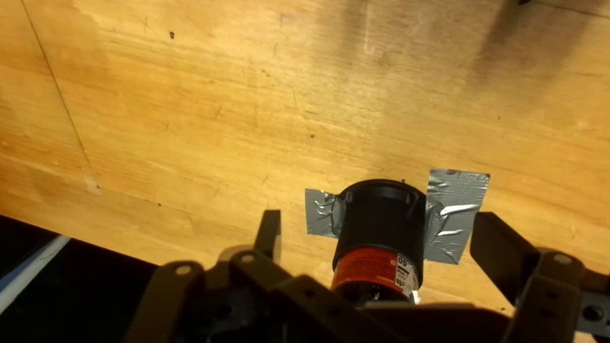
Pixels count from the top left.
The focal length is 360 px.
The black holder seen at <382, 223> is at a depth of 0.313 metres.
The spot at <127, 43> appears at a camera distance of 0.318 metres.
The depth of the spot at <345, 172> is 0.344 metres.
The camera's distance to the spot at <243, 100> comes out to 0.323 metres.
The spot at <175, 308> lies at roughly 0.088 metres from the camera.
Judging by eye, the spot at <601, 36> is 0.220 metres from the camera.
